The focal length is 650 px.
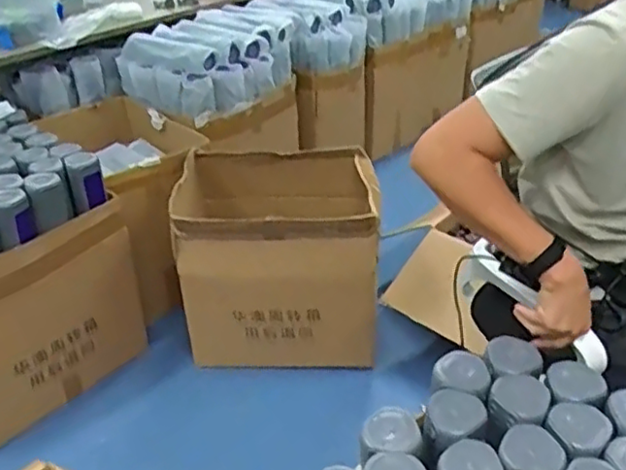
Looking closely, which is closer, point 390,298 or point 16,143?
point 16,143

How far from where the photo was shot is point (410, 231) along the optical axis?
1.898m

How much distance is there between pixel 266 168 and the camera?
68.52 inches

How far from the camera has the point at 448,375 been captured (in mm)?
936

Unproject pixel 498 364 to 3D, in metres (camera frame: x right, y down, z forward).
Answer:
(0.268, 0.187, 0.942)

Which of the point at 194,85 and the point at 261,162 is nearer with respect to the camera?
the point at 261,162

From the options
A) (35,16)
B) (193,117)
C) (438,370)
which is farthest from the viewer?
(193,117)

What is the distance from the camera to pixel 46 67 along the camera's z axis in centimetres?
172.7

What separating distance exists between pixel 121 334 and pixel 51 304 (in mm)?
324

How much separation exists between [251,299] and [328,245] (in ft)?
0.812

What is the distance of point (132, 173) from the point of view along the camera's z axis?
1608 mm

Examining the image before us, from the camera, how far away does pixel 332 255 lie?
151.4 cm

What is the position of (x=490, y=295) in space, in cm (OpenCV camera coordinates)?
(35.6, 12.2, 130.6)

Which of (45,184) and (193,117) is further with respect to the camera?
(193,117)

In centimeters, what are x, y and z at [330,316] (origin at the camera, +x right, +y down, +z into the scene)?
(4.4, 20.2, 162.4)

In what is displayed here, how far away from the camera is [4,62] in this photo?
1604mm

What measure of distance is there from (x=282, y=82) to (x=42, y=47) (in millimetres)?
782

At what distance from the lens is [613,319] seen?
3.267 ft

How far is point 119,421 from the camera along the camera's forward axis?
64.42 inches

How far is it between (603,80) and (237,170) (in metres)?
1.049

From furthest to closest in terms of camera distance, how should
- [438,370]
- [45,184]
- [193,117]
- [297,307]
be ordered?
[193,117], [297,307], [45,184], [438,370]

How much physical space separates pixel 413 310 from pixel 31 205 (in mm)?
970

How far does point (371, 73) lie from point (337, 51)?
270 millimetres
